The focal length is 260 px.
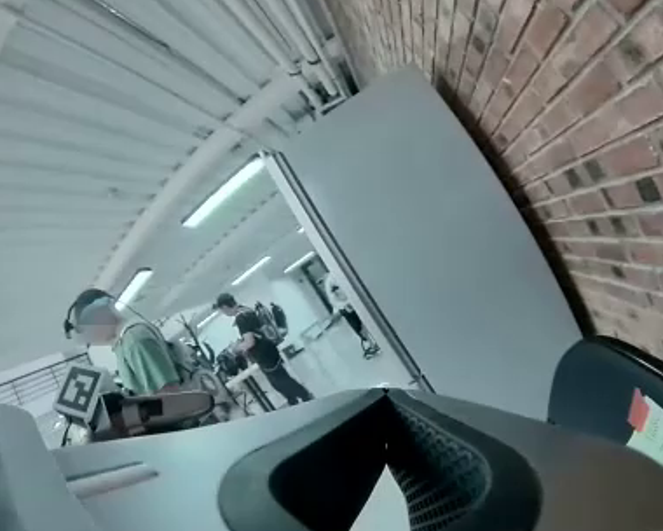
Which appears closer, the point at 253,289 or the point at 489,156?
the point at 489,156

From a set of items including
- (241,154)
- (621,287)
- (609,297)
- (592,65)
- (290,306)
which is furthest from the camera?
(290,306)

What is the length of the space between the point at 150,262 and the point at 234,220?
136.7cm

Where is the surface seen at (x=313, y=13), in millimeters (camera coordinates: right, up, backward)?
(-208, 1701, -1399)

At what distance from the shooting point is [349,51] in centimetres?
160.2

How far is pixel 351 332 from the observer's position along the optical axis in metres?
4.027

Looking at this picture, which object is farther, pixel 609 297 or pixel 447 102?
pixel 447 102

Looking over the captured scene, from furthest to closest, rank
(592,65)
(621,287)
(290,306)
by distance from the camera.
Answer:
(290,306) > (621,287) > (592,65)

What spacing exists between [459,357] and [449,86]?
81.5 centimetres

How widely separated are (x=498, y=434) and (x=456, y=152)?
2.380 ft

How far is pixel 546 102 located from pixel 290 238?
3888mm

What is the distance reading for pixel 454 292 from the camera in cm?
66.0

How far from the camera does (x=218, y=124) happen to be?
2.278 metres

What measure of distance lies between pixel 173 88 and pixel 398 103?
1.913 metres

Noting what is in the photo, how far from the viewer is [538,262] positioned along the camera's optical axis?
0.581 m

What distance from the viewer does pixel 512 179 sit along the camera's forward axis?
2.088ft

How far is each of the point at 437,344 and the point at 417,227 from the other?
33.5 centimetres

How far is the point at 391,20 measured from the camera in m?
0.671

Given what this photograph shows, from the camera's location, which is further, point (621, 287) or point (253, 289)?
point (253, 289)

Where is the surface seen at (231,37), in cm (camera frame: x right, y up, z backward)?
(-78.4, 157.8, -151.0)

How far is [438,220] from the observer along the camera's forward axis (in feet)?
2.152

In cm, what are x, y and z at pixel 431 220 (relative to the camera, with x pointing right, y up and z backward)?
(26.5, 11.9, -66.2)

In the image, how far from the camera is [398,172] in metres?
0.676
